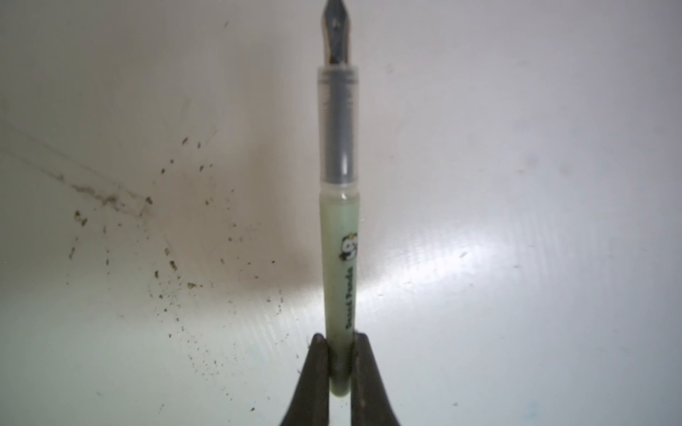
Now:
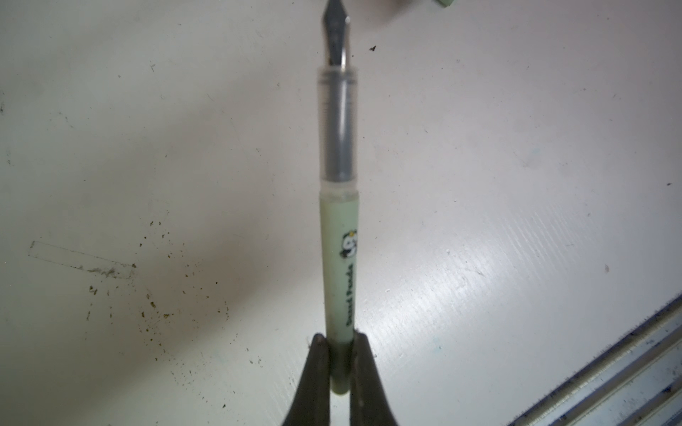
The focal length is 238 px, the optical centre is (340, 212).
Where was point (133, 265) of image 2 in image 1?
[148, 200]
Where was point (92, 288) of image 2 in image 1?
[79, 214]
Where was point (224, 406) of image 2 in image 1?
[252, 409]
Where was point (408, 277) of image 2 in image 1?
[536, 328]
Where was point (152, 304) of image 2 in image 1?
[173, 264]
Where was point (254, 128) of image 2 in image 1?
[392, 24]
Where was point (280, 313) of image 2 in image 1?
hidden
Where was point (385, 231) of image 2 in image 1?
[533, 261]
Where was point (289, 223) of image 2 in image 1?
[402, 208]
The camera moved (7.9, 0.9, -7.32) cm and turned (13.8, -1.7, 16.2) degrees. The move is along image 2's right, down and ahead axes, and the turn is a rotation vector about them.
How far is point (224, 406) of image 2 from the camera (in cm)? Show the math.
In image 1: (252, 409)
Lens distortion: small, but non-square pixels can throw off triangulation
Estimated depth ≈ 18.4 cm
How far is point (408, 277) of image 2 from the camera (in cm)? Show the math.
In image 1: (536, 328)
Lens distortion: small
Without the rotation = (536, 328) rotated by (-13.8, 1.7, -16.2) degrees = (614, 338)
Shift in x = 614 − 408 = 206 px
Pixels from centre = 614 − 340 = 274 px
Depth = (focal length × move right − pixels from centre × move ahead) ÷ shift = (238 × 7.9 − 274 × (-7.32)) ÷ 206 = (1880.2 − (-2005.68)) ÷ 206 = 3885.88 ÷ 206 = 18.9 cm
